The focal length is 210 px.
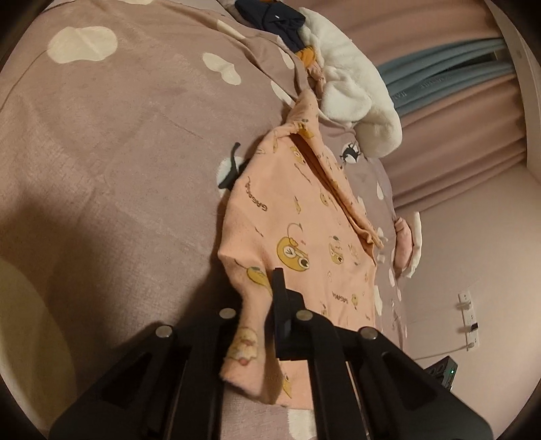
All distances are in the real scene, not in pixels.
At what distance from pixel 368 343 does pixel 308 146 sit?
0.259 metres

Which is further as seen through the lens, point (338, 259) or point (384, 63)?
point (384, 63)

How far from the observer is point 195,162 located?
11.6 centimetres

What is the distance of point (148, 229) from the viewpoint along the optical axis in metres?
0.079

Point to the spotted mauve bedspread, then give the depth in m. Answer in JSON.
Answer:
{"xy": [119, 152], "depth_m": 0.075}

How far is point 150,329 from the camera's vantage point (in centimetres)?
6.4

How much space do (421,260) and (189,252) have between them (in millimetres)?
1691

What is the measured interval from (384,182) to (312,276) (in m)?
1.230

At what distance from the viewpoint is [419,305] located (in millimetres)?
1038

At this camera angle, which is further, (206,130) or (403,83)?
(403,83)

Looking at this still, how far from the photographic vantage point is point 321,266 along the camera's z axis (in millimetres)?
191

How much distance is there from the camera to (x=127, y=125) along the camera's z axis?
0.081 metres

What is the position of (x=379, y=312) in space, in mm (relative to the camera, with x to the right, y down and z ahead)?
(224, 187, 356)

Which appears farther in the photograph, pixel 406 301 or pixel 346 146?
pixel 406 301

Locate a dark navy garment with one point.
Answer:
(277, 17)

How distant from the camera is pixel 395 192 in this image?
147.9 centimetres

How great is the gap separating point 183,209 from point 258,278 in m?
0.051

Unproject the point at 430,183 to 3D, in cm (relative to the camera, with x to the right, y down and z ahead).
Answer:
(132.1, -31.1, 132.2)

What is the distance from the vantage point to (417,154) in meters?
1.203

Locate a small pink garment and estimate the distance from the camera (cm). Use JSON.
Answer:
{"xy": [403, 243], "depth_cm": 73.8}

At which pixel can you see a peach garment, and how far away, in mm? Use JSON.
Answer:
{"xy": [303, 217], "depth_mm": 200}
